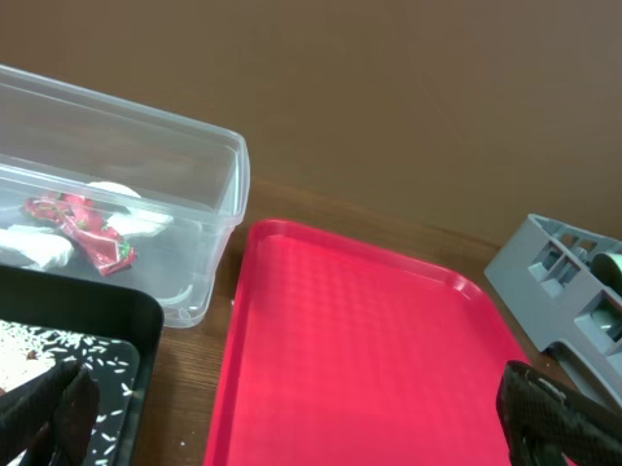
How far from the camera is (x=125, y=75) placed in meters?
0.534

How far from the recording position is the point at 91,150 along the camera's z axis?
40.8cm

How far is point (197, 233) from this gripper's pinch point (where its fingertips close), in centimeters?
21.0

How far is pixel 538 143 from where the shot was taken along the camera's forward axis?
2.050 feet

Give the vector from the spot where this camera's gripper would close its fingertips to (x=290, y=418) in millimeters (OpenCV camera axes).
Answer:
(-10, 94, 194)

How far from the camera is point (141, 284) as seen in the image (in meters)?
0.307

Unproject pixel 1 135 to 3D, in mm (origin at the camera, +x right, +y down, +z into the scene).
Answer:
(-299, -95, 393)

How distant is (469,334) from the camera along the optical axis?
0.457 metres

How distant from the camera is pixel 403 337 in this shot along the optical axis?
0.412m

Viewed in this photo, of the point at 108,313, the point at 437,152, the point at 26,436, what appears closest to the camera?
the point at 26,436

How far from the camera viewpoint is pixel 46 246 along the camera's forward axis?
11.08 inches

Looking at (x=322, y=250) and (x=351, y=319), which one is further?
(x=322, y=250)

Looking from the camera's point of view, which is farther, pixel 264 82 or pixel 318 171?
pixel 318 171

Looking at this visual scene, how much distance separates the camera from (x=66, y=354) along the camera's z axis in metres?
0.267

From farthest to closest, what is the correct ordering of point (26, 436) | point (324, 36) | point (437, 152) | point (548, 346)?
1. point (437, 152)
2. point (324, 36)
3. point (548, 346)
4. point (26, 436)

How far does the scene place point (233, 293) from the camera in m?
0.382

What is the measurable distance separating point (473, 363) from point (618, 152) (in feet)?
1.488

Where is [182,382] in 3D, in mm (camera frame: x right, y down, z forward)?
(-89, 103, 286)

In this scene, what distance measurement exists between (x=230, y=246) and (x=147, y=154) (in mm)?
125

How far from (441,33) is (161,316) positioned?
48.6cm

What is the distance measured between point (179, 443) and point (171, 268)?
0.118m

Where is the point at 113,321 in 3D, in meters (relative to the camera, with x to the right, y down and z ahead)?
(-0.138, 0.062, 0.287)

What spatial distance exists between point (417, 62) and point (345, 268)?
0.291 metres

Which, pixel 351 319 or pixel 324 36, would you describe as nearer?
pixel 351 319

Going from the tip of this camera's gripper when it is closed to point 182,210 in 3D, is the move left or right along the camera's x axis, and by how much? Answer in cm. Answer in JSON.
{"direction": "left", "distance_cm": 7.9}

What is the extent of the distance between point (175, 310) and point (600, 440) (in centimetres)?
30.0

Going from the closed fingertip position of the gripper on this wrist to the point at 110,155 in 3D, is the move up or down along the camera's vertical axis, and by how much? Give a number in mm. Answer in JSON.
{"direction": "up", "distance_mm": 111}
